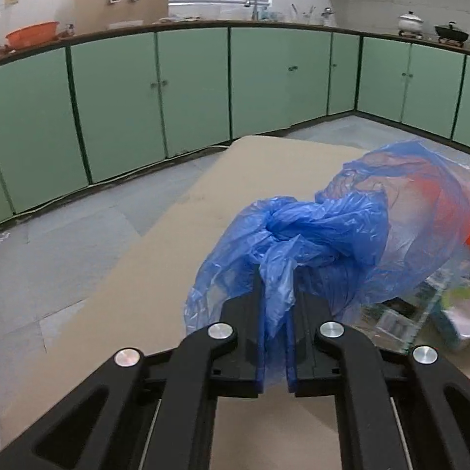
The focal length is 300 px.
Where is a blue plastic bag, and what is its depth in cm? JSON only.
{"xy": [397, 210], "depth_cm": 12.1}
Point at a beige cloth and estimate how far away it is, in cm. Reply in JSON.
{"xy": [274, 443], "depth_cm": 12.8}
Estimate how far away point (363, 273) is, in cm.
12.4
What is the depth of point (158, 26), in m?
1.203
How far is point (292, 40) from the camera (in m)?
1.785
